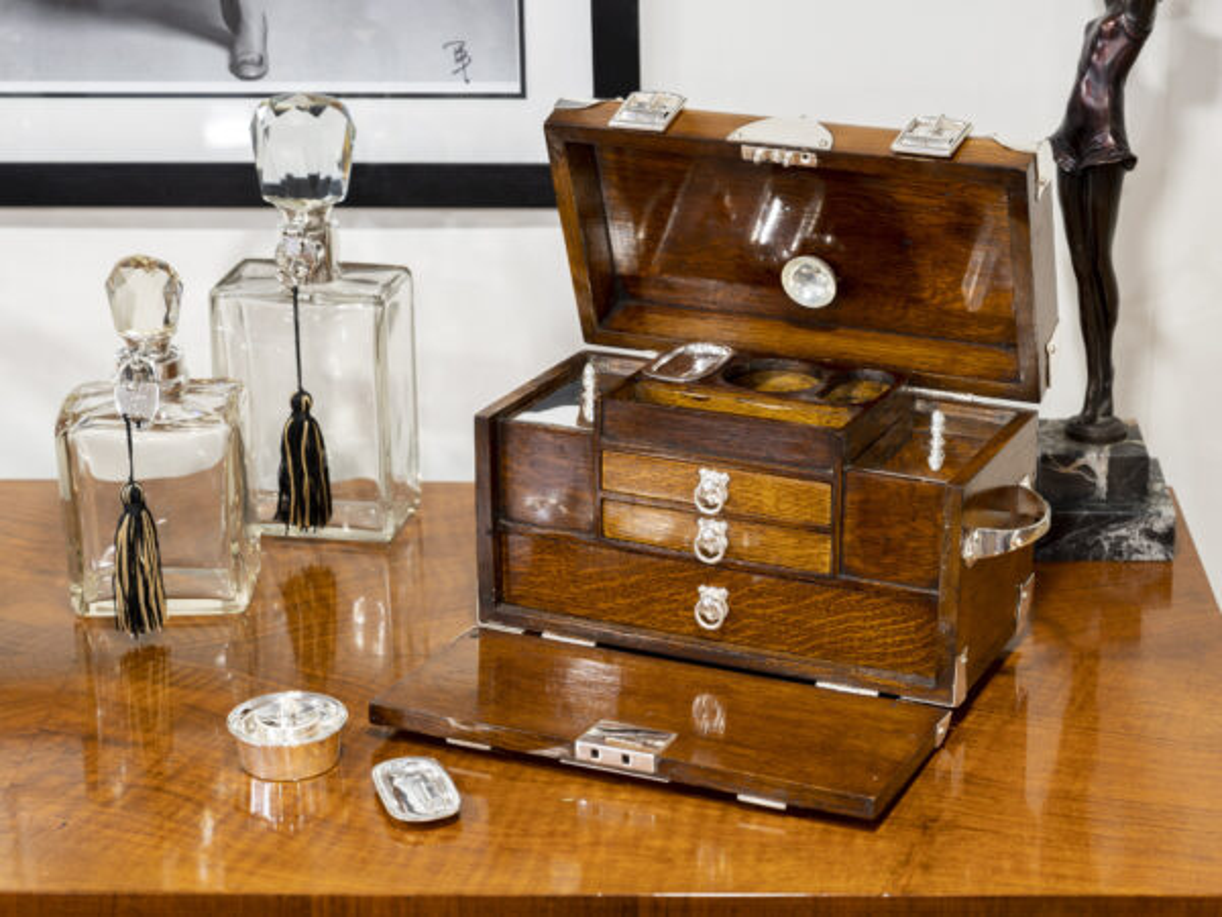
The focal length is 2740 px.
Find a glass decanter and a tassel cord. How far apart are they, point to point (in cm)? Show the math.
Glass decanter: at (318, 339), depth ≈ 187.1 cm
Tassel cord: at (302, 455), depth ≈ 184.9 cm
Difference in the image plane ≈ 8.0 cm
Depth difference = 187.1 - 184.9 = 2.2 cm
Total distance = sqrt(difference in the image plane^2 + depth difference^2) = sqrt(8.0^2 + 2.2^2) = 8.3 cm
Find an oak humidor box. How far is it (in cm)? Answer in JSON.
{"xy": [762, 465], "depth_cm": 163.7}
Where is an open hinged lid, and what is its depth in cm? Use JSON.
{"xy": [667, 720], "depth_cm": 160.0}
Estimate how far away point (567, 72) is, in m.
1.936
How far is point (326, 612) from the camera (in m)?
1.782
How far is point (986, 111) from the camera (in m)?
1.941
